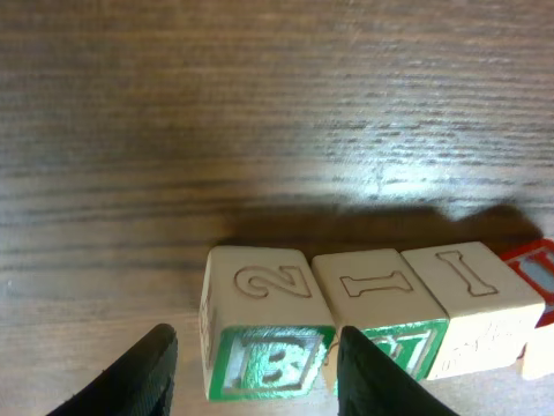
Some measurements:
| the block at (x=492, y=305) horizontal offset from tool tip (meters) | right by 0.07 |
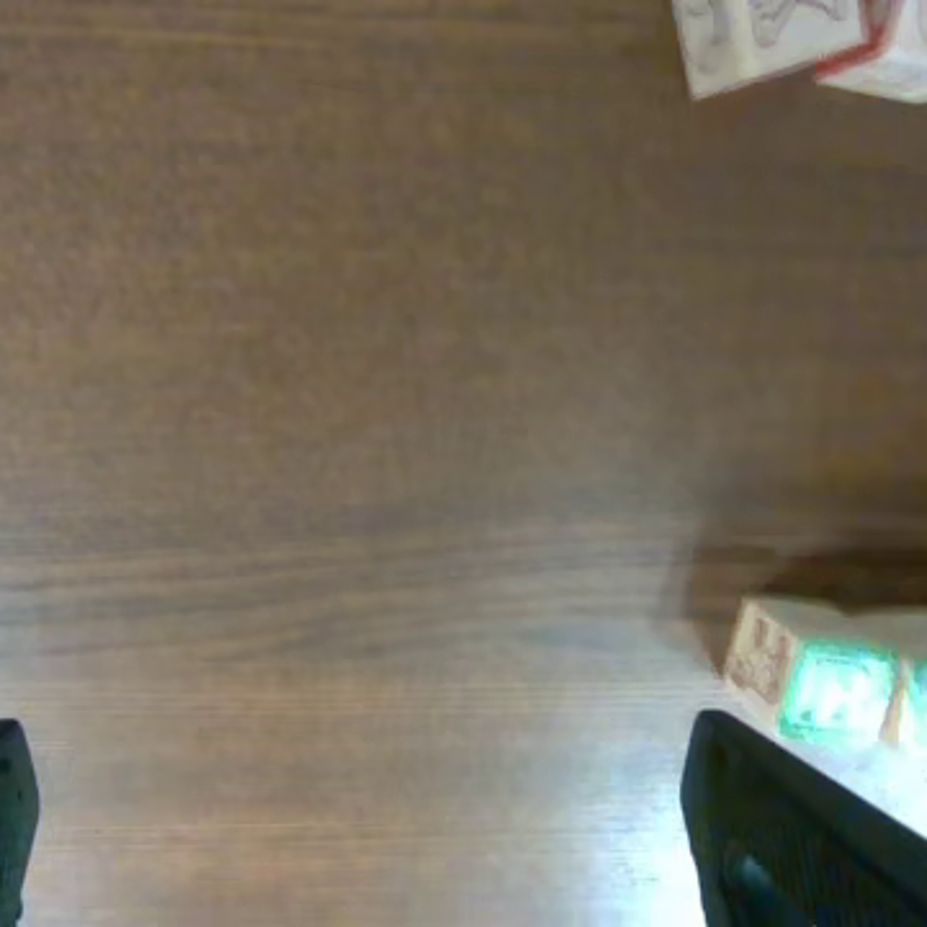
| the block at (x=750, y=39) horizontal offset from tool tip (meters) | right by 0.09 |
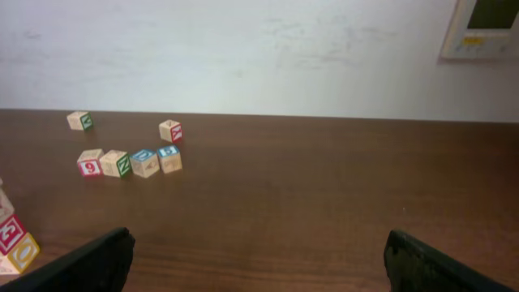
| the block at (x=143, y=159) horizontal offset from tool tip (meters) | left by 0.18 |
